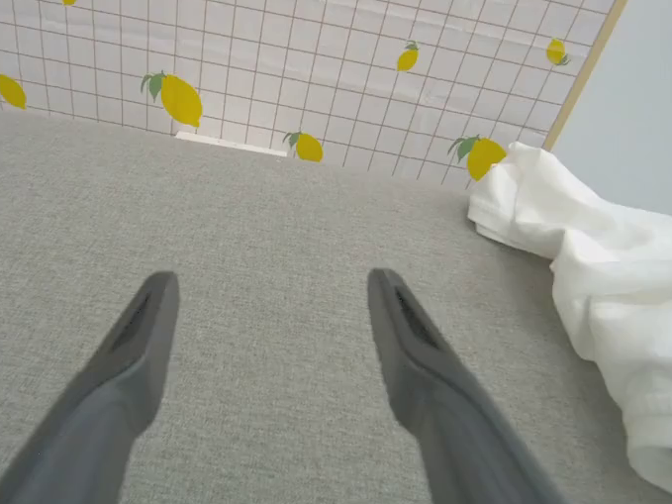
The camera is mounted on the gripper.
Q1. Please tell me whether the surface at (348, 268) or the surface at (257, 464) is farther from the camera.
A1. the surface at (348, 268)

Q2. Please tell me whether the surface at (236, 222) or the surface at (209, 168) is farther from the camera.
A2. the surface at (209, 168)

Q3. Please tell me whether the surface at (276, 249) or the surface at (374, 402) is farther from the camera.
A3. the surface at (276, 249)

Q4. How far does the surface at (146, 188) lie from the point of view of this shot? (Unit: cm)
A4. ~31.8 cm

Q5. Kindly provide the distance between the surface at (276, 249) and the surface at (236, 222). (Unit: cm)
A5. ~3.6 cm

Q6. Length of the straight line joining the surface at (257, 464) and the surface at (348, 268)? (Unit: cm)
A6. ~13.9 cm

